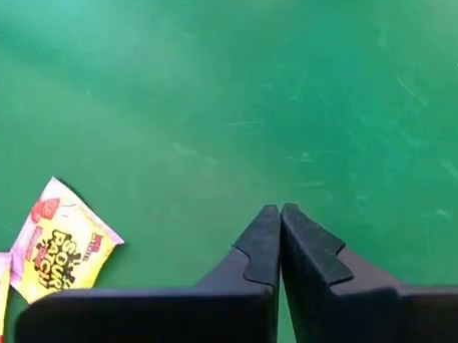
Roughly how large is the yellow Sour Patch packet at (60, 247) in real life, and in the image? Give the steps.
Actual size ~ 7.5 cm
Opposite edges: (25, 298), (88, 209)
Size in pixels = sqrt((88 - 25)**2 + (298 - 209)**2) = 109 px
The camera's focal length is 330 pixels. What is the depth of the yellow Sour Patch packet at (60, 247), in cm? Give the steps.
Depth = focal length * actual size / size in pixels = 330 * 7.5 / 109 = 22.7 cm
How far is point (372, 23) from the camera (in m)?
0.216
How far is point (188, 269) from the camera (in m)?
0.207
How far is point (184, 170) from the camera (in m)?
0.223
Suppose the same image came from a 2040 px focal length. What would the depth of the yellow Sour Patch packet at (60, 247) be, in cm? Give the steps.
Depth = focal length * actual size / size in pixels = 2040 * 7.5 / 109 = 140.4 cm
